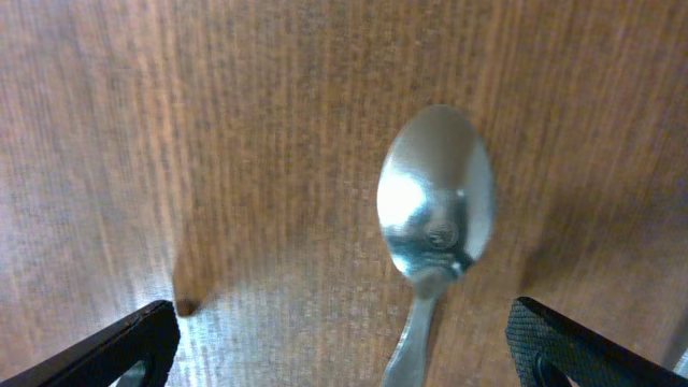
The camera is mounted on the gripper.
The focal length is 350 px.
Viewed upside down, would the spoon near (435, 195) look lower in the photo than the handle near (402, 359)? yes
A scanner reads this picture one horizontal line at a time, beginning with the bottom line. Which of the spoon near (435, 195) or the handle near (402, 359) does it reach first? the handle
